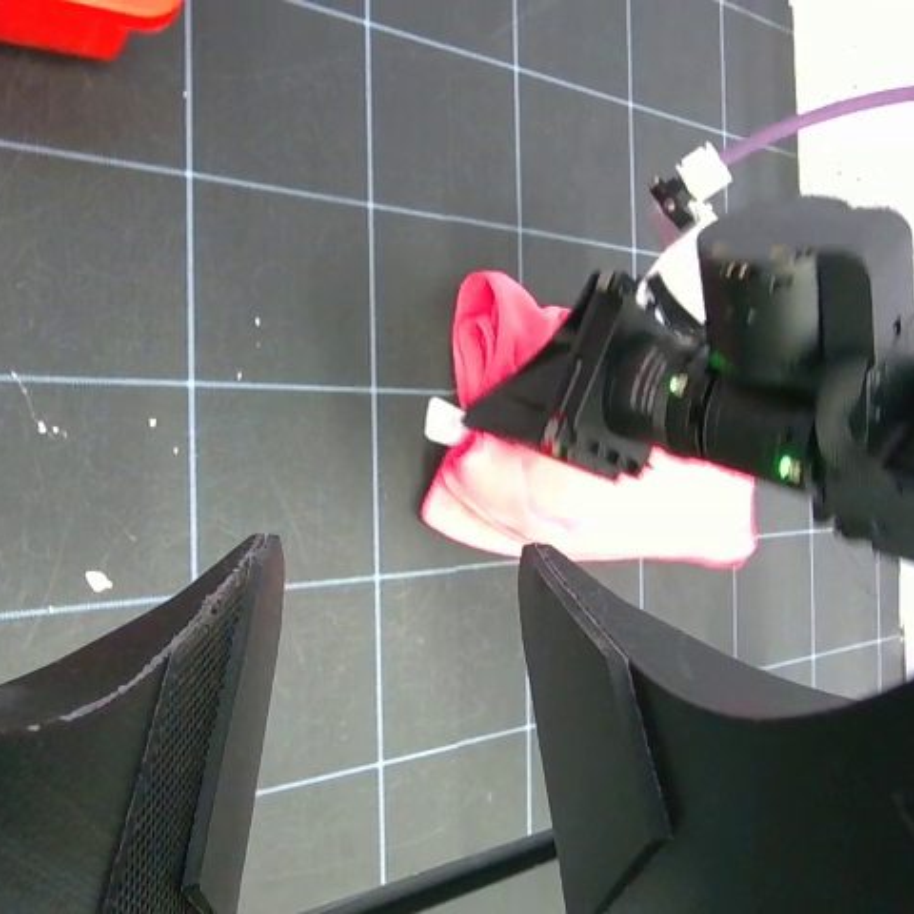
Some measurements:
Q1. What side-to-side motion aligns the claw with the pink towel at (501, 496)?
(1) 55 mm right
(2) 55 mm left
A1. (1) 55 mm right

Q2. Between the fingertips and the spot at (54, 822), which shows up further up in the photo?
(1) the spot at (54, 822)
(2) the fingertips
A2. (2) the fingertips

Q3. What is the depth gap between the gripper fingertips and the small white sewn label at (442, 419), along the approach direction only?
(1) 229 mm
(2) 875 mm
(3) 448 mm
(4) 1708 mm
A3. (1) 229 mm

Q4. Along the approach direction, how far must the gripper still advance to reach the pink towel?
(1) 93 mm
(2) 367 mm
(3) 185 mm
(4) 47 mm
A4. (3) 185 mm

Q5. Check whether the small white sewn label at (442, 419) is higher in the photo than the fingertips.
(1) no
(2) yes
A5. (2) yes

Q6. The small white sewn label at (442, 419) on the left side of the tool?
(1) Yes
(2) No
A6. (2) No

